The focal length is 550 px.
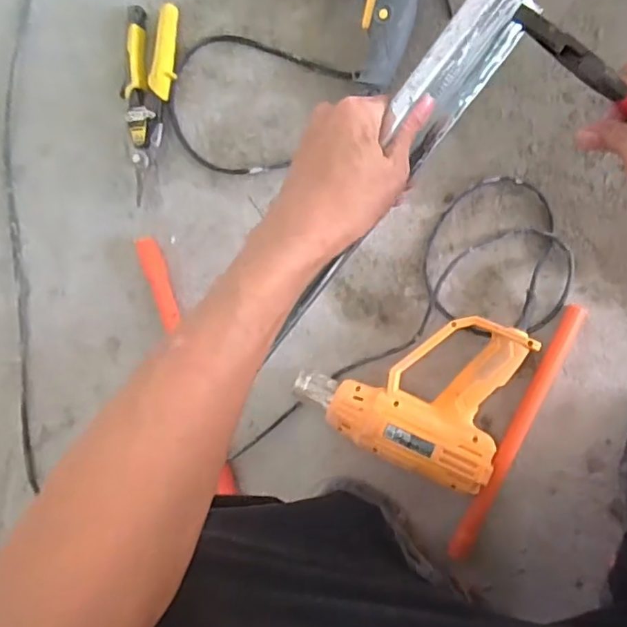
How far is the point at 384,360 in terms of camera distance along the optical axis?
668 millimetres

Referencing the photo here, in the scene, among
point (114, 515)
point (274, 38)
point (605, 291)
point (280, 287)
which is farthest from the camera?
point (274, 38)

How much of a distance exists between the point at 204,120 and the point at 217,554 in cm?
57.2

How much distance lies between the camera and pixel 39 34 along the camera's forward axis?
815mm

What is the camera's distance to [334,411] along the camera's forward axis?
0.61m

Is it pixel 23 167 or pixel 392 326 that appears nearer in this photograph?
pixel 392 326

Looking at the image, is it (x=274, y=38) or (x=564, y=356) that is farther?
(x=274, y=38)

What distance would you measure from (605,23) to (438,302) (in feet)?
1.26

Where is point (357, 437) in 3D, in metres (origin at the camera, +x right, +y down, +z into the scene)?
(0.055, 0.136, 0.608)

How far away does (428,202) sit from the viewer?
25.25 inches

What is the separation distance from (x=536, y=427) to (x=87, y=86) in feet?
2.35

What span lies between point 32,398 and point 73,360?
2.87 inches

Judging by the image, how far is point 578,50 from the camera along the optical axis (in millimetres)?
333

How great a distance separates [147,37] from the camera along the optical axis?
74.6 centimetres

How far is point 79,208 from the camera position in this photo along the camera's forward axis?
0.79m

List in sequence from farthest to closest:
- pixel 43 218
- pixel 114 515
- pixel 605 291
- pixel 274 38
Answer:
pixel 43 218 > pixel 274 38 > pixel 605 291 > pixel 114 515

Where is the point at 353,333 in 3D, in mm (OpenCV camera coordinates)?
(56, 24, 664)

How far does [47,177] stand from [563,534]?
79.2 cm

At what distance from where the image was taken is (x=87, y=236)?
783 mm

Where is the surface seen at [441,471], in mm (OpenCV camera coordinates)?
(141, 167, 567)

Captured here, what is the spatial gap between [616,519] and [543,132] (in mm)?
454

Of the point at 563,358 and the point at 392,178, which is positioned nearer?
the point at 392,178

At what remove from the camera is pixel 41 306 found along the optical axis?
81.3 centimetres
